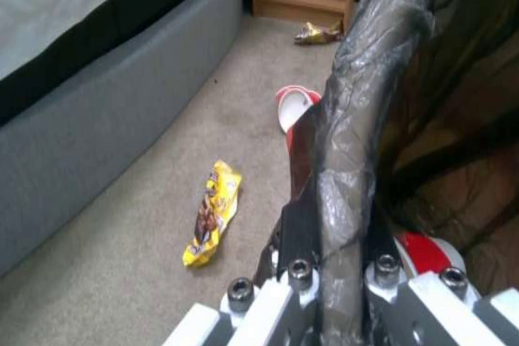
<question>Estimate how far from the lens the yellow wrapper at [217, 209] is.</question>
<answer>Around 0.597 metres.</answer>
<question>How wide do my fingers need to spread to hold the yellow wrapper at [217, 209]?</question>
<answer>Close to 0.059 metres.</answer>
